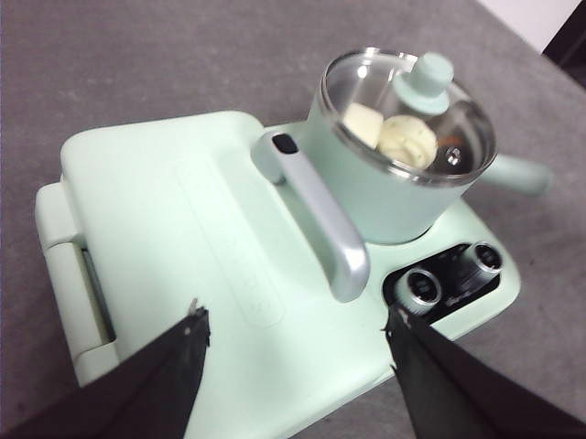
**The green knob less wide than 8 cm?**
yep

